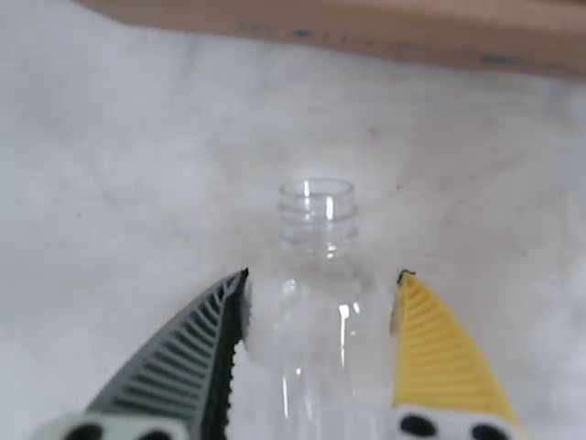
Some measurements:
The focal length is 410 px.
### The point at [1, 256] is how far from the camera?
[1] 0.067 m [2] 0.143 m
2

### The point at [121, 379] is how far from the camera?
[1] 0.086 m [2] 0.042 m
1

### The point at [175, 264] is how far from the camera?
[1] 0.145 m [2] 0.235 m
1

